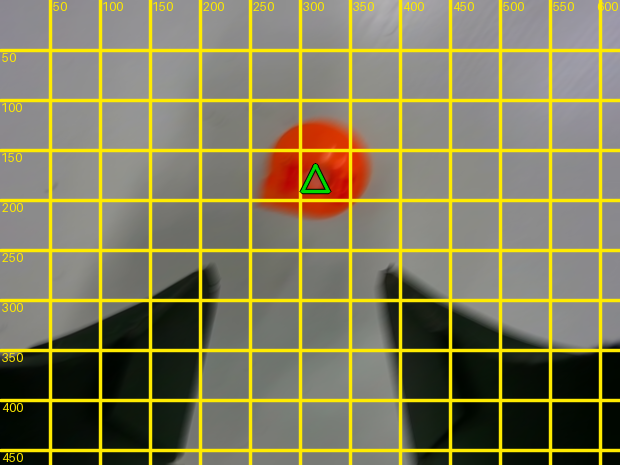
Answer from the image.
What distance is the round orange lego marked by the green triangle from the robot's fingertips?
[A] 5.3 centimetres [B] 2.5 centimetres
[A]
